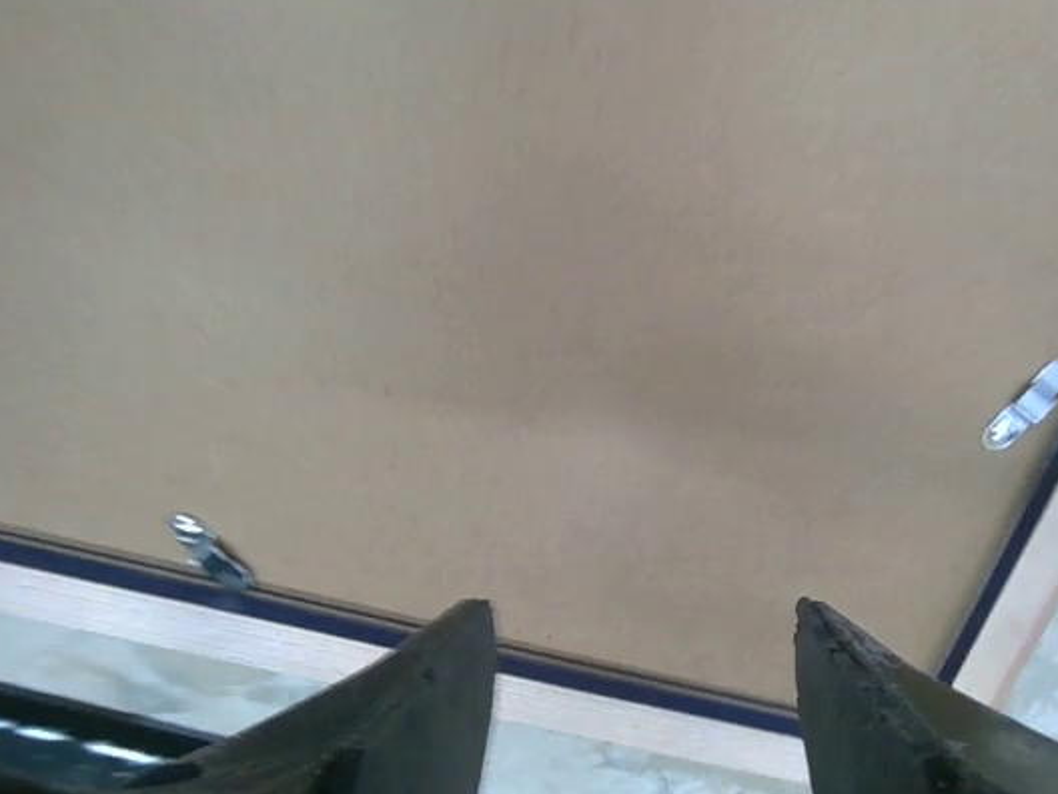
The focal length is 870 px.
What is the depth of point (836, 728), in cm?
10.8
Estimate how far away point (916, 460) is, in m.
0.214
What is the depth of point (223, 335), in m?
0.197
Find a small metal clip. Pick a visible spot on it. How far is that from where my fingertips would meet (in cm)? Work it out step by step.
Where the fingertips would meet: at (646, 624), depth ≈ 14.8 cm
Small metal clip: at (213, 556), depth ≈ 22.1 cm
Forward = object depth - fingertip depth = 22.1 - 14.8 = 7.3 cm
Right of the fingertips ≈ -11.2 cm
Down from the fingertips ≈ -0.4 cm
Total distance = √(forward² + right² + down²) = √(7.3² + (-11.2)² + (-0.4)²) = 13.4 cm
